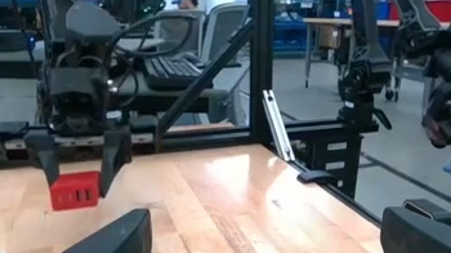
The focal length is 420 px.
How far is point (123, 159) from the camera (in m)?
0.490
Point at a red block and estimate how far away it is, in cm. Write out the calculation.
Pixel: (75, 189)
Edge pixels: (50, 193), (98, 188)
Size in pixels = sqrt((98 - 50)^2 + (193 - 188)^2) = 48 px
True size ≈ 4.7 cm
Distance = focal length * true size / size in pixels = 420 * 4.7 / 48 = 41.1 cm
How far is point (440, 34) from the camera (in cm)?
69.0
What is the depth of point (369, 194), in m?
2.758
